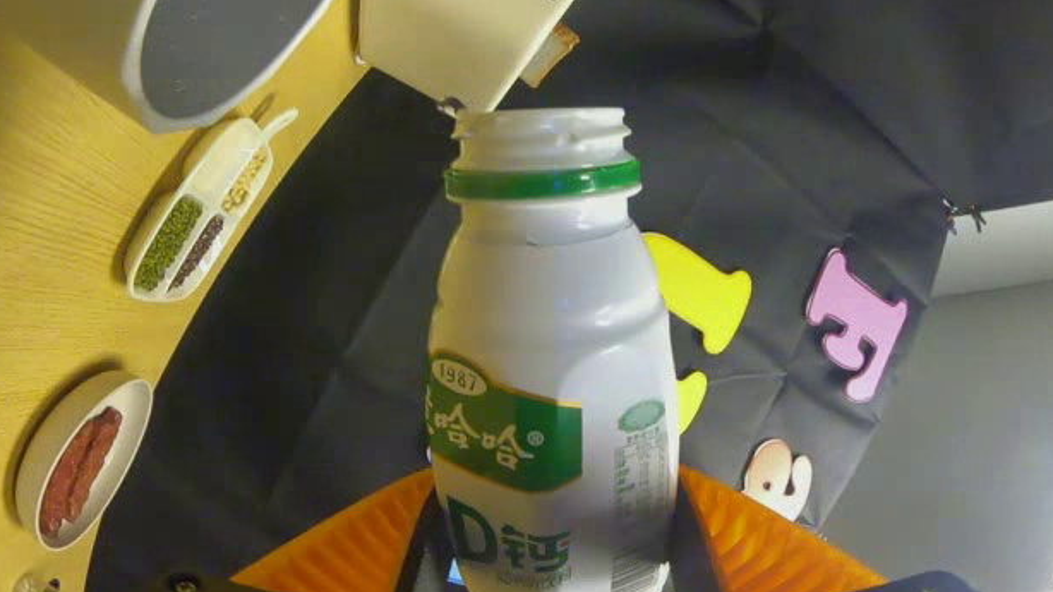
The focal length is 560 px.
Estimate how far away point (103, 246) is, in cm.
30.1
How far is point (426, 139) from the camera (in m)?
0.853
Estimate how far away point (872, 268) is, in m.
1.322
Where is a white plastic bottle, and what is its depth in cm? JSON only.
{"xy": [549, 373], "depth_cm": 9.9}
